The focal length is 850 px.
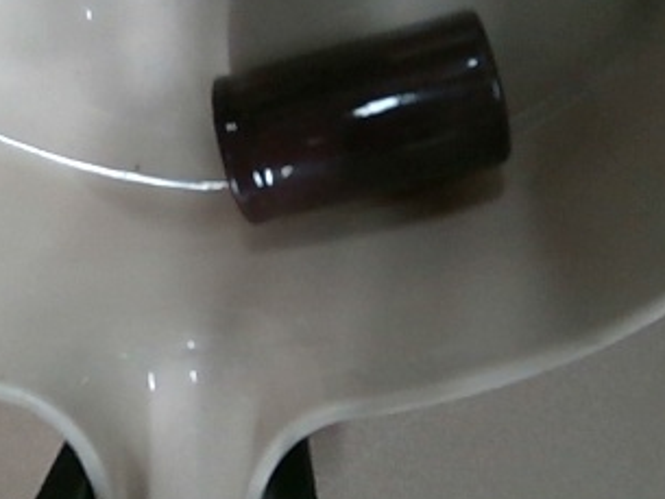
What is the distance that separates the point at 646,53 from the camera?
0.547 feet

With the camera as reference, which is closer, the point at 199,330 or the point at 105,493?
the point at 105,493

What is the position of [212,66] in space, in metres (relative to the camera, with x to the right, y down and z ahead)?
(-0.025, -0.038, 0.173)

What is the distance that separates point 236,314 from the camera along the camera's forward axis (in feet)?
0.529

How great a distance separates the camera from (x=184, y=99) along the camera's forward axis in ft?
0.575

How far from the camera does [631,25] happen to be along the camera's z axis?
0.169m

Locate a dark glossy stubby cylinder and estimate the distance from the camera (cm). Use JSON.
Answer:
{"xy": [363, 118], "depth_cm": 16.6}

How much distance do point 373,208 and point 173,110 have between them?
4.7 cm

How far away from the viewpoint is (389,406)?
5.67 inches

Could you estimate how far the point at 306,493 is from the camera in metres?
0.139

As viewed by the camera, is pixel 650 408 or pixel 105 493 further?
pixel 650 408

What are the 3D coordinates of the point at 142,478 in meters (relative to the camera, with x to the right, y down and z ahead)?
(-0.032, 0.038, 0.140)

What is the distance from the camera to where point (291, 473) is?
0.469 feet

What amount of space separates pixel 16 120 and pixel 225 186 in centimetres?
4.7

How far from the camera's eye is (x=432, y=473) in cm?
22.5

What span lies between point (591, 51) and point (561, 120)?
15 mm

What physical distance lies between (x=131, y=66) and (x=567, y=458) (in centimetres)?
14.4

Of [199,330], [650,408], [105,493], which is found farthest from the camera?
[650,408]
